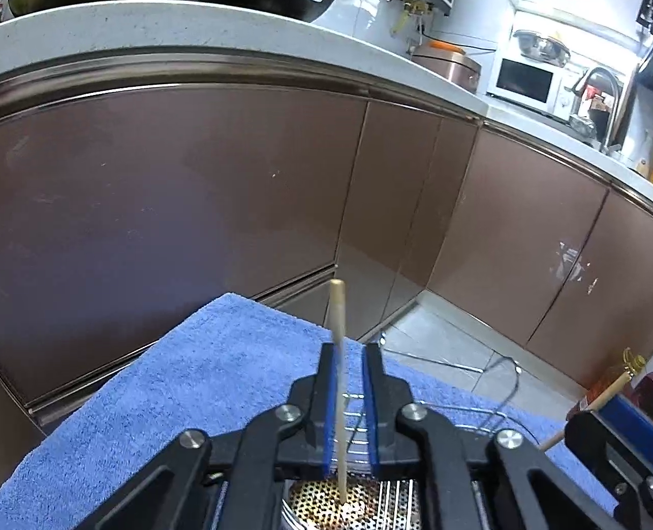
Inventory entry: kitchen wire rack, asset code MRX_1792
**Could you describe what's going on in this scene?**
A black gripper is holding a thin, light-coloured stick upright over a metal wire rack in a kitchen. The rack sits on a blue towel, with glossy brown cabinets behind it. A pale countertop above holds a white microwave near a curved metal faucet.

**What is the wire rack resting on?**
A blue towel

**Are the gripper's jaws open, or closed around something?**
Closed around a thin stick

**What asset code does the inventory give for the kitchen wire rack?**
The asset code listed for the kitchen wire rack is MRX_1792.

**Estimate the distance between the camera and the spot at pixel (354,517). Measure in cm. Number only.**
17.9

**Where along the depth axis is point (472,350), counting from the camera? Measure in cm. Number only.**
102.5

